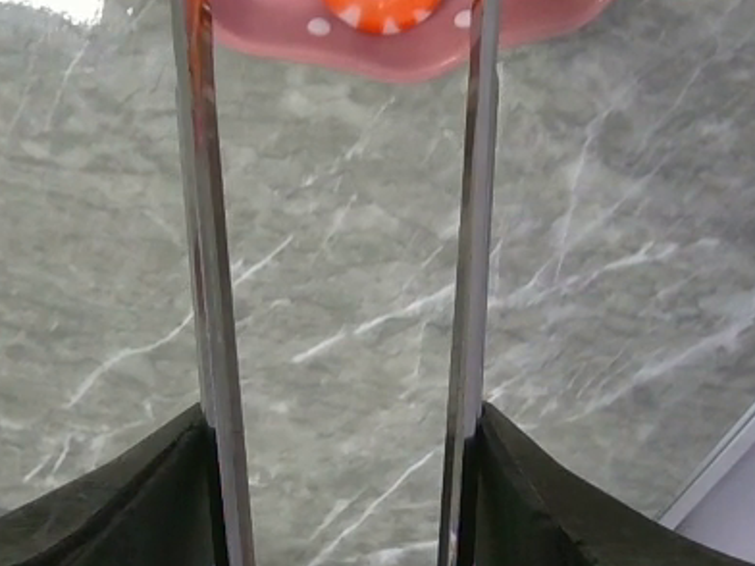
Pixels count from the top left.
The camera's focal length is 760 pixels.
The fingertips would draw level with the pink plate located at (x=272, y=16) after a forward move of 5.1in.
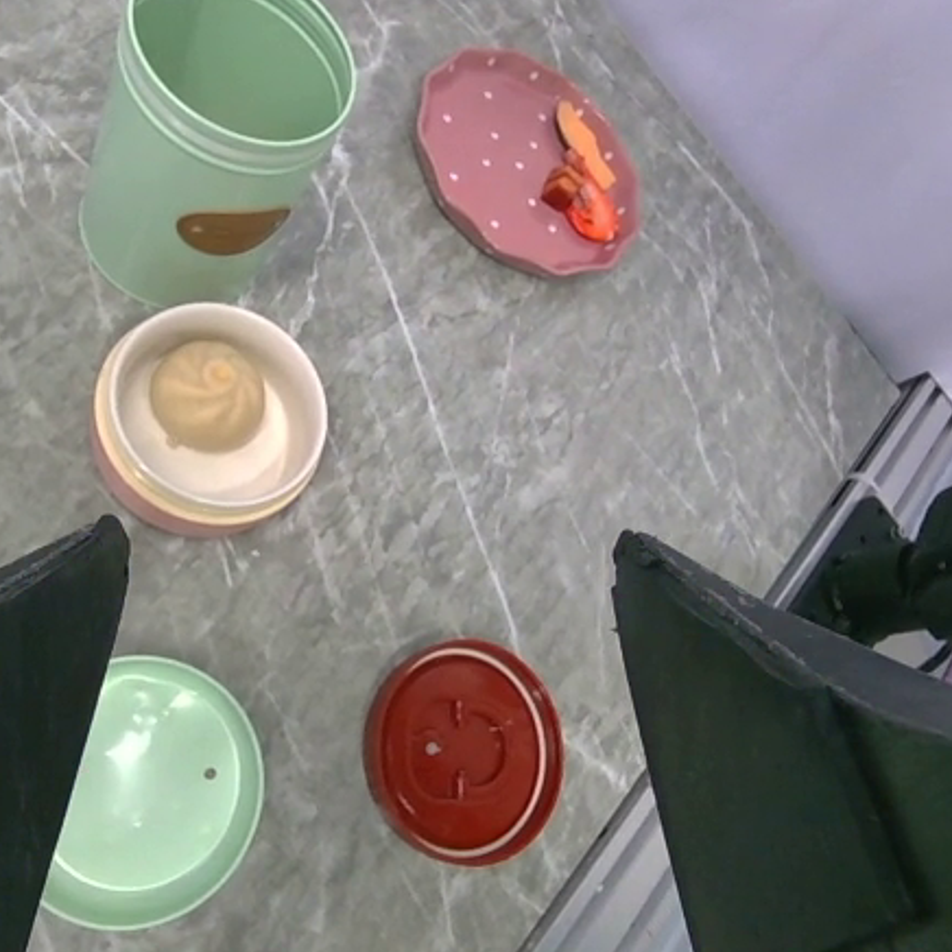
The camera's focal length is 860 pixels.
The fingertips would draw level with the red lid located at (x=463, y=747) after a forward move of 3.6in.
